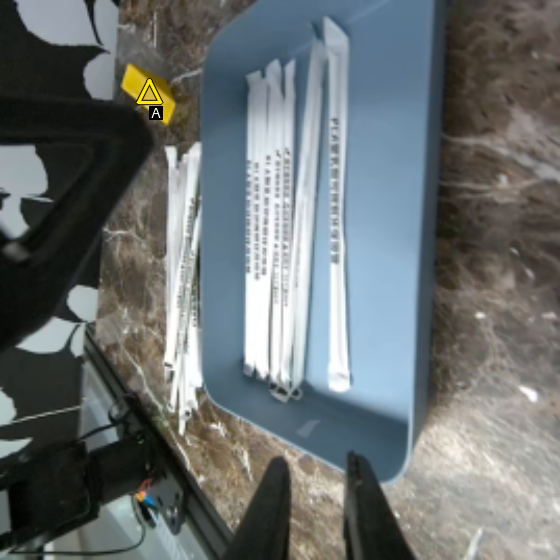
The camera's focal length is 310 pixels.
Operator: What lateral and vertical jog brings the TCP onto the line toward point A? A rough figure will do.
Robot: 189 mm left / 115 mm up
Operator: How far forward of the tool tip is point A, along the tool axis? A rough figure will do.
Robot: roughly 346 mm
